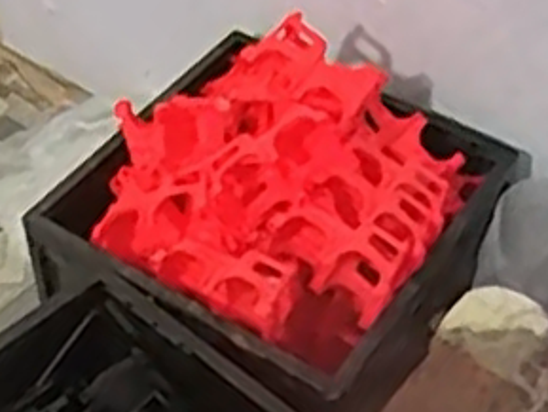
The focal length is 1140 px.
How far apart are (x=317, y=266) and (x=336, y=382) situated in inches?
6.23

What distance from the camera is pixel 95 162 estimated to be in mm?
1343

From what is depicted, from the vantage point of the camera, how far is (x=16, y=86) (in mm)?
1931

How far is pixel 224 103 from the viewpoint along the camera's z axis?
1.300 metres

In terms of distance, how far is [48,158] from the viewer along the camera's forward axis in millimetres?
1767

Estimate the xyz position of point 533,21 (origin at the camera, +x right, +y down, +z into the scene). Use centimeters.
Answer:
(30.2, -21.3, 132.0)

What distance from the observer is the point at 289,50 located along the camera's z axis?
4.384 feet

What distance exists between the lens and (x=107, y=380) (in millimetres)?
1224

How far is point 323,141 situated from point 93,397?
369 millimetres

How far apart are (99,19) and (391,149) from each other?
62.5cm

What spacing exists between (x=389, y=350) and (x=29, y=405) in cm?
39.4

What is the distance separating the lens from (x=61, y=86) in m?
1.884

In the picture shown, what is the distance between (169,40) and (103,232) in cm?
49.5

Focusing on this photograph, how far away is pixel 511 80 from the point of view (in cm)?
138.8

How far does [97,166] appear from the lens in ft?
4.387

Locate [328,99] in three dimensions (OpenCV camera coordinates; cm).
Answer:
(6.1, -11.9, 127.1)

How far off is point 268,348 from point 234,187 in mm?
211

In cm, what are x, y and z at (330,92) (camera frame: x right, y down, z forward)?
(6.4, -12.9, 128.9)
